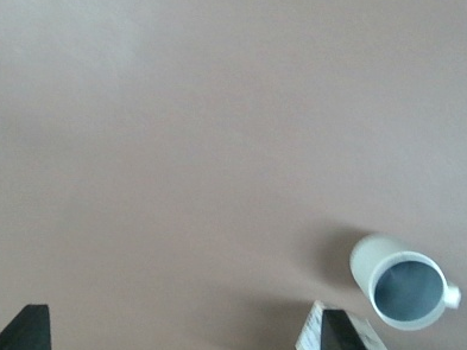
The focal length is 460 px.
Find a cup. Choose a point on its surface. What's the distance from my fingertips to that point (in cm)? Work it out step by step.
Where the fingertips would meet: at (186, 334), depth ≈ 16.4 cm
Cup: at (405, 285), depth ≈ 58.1 cm
Ahead = object depth - fingertip depth = 58.1 - 16.4 = 41.7 cm
Right of the fingertips ≈ 25.2 cm
Down from the fingertips ≈ 9.6 cm
Total distance = √(ahead² + right² + down²) = √(41.7² + 25.2² + 9.6²) = 49.7 cm
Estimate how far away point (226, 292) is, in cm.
60.3
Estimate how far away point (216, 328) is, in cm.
60.8
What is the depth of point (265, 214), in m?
0.59
